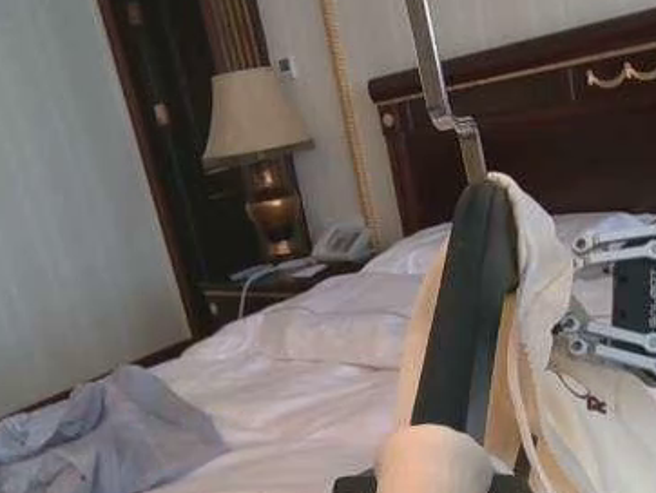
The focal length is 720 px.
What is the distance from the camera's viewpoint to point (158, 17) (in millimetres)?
3840

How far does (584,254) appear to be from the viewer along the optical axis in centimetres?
40.3

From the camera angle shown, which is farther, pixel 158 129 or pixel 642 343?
pixel 158 129

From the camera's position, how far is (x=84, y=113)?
12.240ft

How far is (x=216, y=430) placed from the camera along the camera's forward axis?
1250mm

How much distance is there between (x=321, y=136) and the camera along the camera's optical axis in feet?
9.548

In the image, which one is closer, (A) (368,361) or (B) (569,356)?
(B) (569,356)

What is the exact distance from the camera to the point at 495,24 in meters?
2.241

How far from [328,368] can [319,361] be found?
66mm

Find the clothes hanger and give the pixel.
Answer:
(464,309)

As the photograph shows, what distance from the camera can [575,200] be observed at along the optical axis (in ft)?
7.024

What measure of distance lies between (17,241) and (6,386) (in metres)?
0.681

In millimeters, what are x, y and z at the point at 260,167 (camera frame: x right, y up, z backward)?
(-256, 297, -2850)

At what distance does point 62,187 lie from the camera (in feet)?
11.927

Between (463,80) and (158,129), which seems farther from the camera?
(158,129)

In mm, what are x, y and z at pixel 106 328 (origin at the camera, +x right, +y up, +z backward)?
(-1132, -432, -3745)

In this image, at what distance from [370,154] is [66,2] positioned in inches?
74.52

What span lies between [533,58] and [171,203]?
7.529ft
